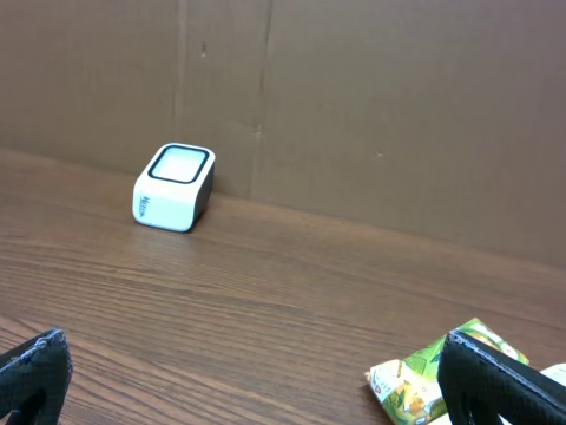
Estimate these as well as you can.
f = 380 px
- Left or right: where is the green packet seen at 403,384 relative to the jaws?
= right
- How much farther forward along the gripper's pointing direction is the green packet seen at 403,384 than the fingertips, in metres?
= 0.129
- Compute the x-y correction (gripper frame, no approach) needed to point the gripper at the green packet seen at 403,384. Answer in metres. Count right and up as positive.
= 0.110, -0.159
